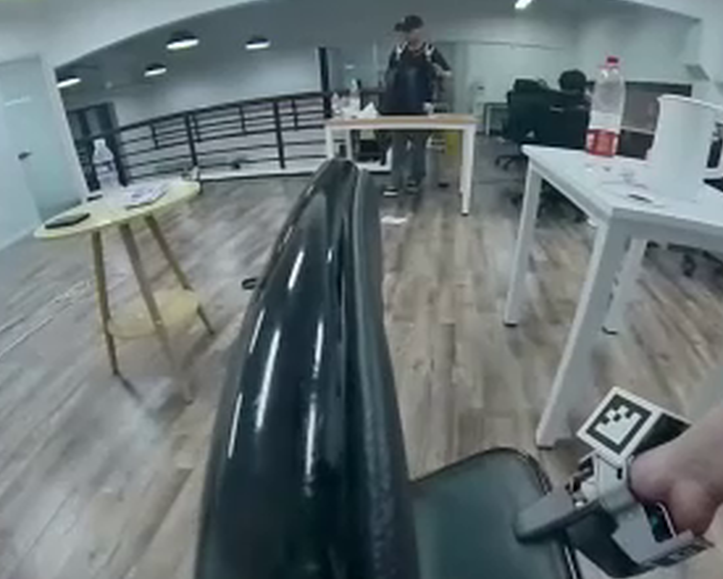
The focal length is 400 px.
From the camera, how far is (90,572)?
708 millimetres

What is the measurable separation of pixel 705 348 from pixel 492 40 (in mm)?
5426

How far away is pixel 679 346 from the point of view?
5.001 feet

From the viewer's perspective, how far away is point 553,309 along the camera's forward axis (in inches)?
72.39

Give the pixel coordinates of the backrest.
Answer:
(303,522)

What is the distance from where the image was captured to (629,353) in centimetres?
147.5

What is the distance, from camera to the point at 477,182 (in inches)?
166.51

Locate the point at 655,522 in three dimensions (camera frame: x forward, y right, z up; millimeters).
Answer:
(252, 253, -177)

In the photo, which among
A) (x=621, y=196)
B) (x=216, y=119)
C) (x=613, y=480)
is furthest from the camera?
(x=216, y=119)

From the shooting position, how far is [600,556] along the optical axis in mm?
291

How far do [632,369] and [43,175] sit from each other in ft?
20.297

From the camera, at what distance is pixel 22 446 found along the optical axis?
110.9cm

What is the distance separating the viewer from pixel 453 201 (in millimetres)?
3557

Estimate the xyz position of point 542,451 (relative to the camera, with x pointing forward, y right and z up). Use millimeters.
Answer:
(1070, 556, -460)

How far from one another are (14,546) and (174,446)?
595 millimetres

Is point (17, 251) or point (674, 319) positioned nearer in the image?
point (674, 319)

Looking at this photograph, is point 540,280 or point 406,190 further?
point 406,190

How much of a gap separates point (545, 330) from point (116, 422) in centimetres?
177.7
